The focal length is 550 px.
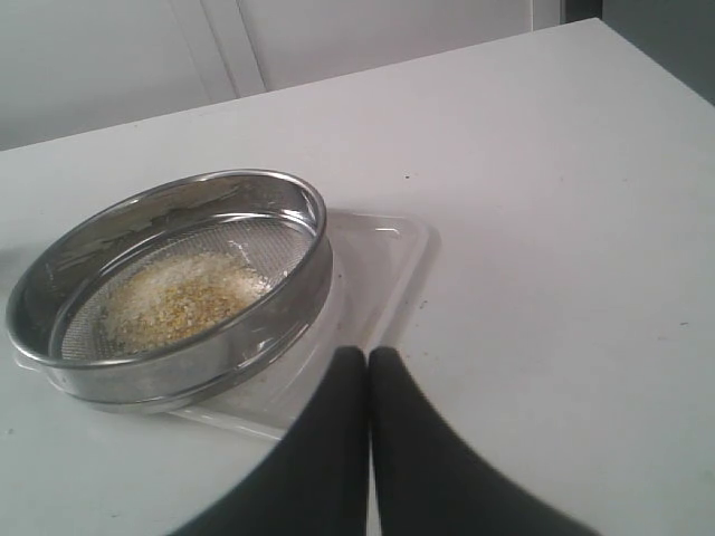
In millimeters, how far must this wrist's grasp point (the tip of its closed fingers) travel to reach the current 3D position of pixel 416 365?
212

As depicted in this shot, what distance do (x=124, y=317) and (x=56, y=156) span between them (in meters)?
0.39

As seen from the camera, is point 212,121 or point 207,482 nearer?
point 207,482

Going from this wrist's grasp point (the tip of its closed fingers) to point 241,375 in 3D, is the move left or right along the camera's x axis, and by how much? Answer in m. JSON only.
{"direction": "left", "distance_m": 0.070}

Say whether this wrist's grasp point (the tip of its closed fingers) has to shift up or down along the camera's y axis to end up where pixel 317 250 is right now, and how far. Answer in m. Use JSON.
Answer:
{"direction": "up", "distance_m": 0.029}

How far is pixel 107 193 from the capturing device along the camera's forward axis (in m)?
0.58

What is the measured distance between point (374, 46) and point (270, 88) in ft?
0.59

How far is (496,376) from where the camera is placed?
1.014ft

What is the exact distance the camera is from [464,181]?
0.47 meters

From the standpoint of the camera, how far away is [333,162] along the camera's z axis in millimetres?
536

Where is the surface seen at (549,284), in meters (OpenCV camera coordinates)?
(0.124, 0.026, 0.355)

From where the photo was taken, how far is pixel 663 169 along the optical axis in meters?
0.42

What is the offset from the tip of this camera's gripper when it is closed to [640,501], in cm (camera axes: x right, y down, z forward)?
(12.4, 8.0, 12.4)

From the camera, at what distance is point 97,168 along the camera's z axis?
2.081 ft

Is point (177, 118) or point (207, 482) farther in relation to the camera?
point (177, 118)

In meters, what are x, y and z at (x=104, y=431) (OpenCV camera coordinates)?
(-0.153, 0.115, 0.339)

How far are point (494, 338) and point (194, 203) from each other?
26.3 cm

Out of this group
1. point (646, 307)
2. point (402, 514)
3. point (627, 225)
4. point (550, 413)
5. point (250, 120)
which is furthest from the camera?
point (250, 120)

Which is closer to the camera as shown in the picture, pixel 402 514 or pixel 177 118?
pixel 402 514

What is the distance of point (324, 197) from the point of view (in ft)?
1.61

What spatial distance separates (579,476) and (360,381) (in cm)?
20.8

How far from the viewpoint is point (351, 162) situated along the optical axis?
20.82 inches

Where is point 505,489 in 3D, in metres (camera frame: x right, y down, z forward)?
(0.018, 0.029, 0.066)

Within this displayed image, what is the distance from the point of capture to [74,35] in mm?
829

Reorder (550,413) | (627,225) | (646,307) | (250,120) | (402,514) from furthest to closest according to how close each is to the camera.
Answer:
(250,120) > (627,225) > (646,307) > (550,413) > (402,514)

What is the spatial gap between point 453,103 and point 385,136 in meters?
0.09

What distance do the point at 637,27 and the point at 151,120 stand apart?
1.918 feet
